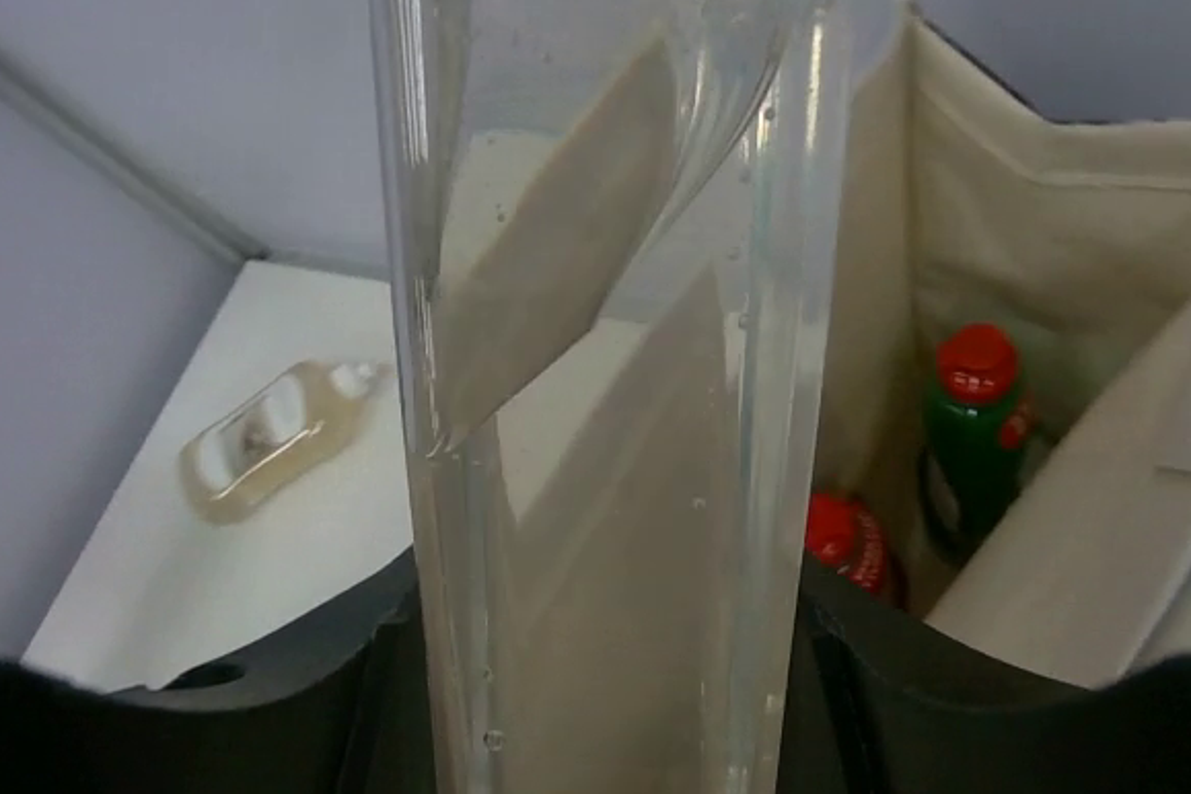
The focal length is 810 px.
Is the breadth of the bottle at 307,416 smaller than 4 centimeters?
no
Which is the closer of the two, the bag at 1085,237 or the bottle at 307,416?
the bag
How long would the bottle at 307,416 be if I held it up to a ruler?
18.9 centimeters
